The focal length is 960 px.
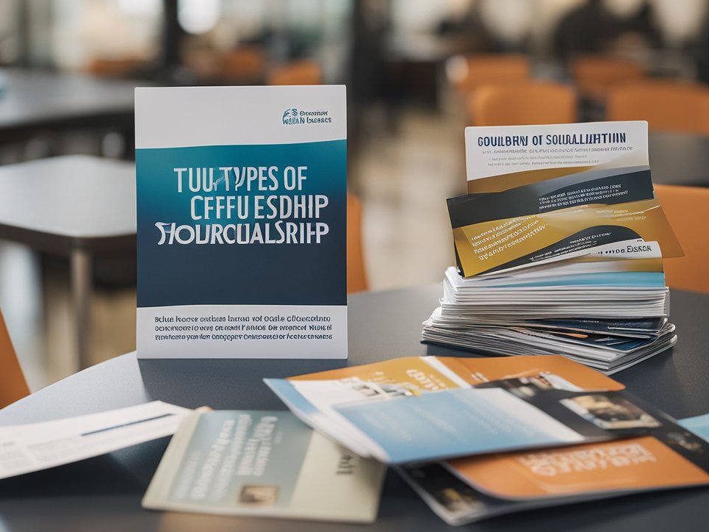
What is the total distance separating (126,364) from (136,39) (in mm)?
12523

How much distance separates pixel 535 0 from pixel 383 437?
11533 mm

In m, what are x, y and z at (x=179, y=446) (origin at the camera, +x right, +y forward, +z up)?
(-0.18, 0.98, -0.19)

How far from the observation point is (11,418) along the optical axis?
1095mm

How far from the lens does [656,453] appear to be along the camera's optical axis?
3.21ft

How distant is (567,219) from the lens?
4.39ft

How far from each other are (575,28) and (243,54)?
4072 millimetres

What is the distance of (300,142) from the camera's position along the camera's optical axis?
1276 mm

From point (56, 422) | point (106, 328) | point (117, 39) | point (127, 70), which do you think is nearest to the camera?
point (56, 422)

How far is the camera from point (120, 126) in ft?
15.2

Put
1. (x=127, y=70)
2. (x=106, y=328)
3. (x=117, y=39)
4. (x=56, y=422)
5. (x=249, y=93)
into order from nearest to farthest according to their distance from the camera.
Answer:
(x=56, y=422) < (x=249, y=93) < (x=106, y=328) < (x=127, y=70) < (x=117, y=39)

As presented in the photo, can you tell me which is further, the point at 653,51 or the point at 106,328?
the point at 653,51

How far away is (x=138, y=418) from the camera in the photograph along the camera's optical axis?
1.05 m

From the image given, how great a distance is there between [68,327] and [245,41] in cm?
969

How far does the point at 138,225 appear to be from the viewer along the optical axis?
1.27 m

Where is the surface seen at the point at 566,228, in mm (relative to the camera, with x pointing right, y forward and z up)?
(292, 1333, 52)

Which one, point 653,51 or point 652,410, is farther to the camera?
point 653,51

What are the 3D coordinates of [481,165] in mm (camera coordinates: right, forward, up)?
(177, 1340, 140)

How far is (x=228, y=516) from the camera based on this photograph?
0.88m

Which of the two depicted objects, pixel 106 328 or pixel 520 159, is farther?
pixel 106 328

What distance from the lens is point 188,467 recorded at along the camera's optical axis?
945 mm

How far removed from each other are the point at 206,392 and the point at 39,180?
181 cm

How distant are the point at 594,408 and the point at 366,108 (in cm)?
1059
